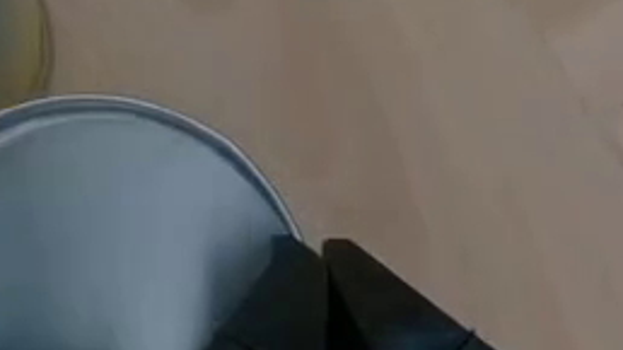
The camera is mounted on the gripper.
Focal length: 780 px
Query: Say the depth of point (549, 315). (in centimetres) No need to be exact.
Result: 22 cm.
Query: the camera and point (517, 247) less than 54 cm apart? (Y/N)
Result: Y.
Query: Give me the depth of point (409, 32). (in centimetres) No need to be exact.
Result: 22 cm.
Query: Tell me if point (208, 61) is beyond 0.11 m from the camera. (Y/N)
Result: Y.
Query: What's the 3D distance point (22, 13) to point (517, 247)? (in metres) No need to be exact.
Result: 0.15 m.
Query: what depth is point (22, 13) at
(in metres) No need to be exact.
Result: 0.19 m.
